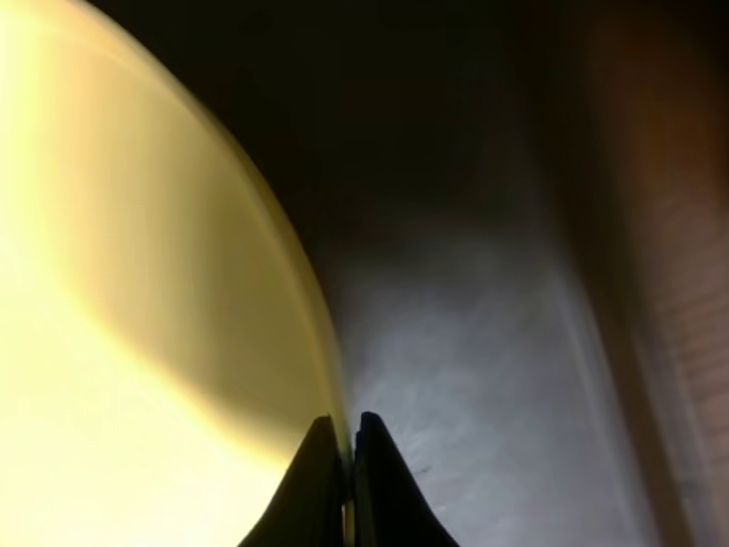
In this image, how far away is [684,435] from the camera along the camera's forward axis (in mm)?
149

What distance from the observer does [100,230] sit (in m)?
0.15

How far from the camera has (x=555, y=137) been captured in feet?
0.45

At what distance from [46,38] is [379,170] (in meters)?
0.10

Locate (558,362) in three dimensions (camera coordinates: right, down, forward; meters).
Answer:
(0.053, 0.024, 0.147)

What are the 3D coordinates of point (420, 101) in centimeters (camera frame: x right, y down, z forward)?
(1.4, -4.5, 13.8)

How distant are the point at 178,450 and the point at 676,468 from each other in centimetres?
14.0

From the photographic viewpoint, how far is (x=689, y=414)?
0.15 metres

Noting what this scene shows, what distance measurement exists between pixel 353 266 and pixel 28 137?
0.331 ft

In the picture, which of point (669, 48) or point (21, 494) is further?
point (21, 494)

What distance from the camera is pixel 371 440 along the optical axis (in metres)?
0.08

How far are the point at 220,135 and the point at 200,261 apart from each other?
35mm

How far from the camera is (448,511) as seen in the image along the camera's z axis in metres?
0.16

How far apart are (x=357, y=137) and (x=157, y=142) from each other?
0.06m

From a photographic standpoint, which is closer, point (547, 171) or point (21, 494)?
point (547, 171)

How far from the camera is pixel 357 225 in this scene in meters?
0.14

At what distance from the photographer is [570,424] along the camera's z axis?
15.0cm

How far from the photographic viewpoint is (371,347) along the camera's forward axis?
0.15m

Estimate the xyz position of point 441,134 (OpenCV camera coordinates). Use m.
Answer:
(0.020, -0.036, 0.139)

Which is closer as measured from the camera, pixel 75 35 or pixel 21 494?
pixel 75 35
